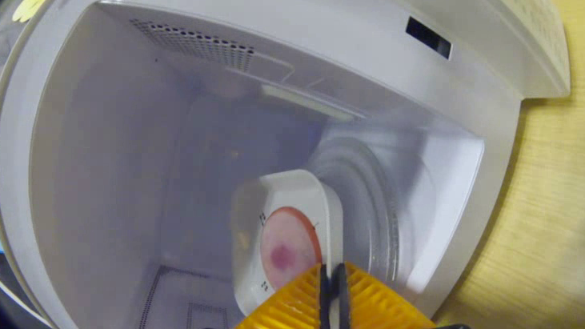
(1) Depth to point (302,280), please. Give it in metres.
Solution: 0.112 metres
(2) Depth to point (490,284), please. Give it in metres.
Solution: 0.110 metres
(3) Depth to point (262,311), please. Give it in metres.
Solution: 0.087 metres
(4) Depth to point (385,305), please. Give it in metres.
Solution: 0.085 metres
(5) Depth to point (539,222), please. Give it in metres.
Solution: 0.090 metres
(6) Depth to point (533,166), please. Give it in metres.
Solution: 0.102 metres
